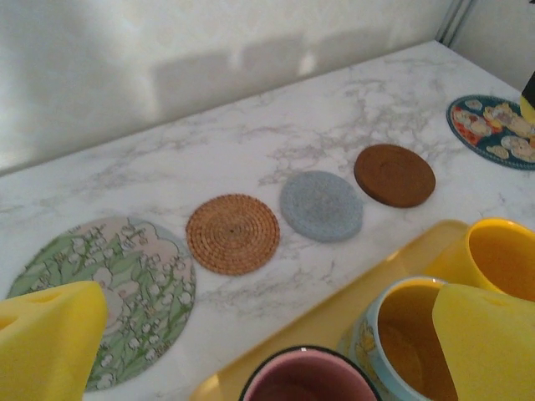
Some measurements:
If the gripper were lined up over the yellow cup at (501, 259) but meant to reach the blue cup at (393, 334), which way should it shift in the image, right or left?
left
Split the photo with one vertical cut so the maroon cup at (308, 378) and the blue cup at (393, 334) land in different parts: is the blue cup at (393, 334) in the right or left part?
right
